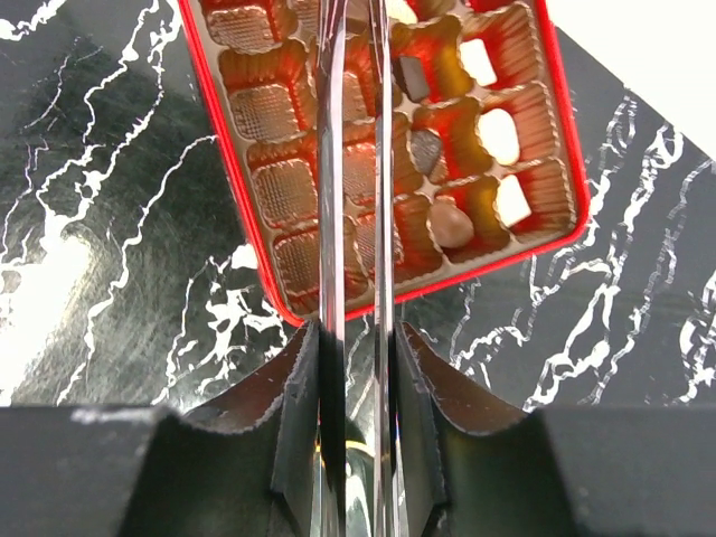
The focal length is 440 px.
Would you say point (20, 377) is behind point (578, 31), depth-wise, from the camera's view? no
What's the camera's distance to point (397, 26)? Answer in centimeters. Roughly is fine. 23 cm
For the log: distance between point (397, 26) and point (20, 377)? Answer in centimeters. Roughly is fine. 27 cm
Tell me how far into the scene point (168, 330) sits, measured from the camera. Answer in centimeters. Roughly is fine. 24 cm
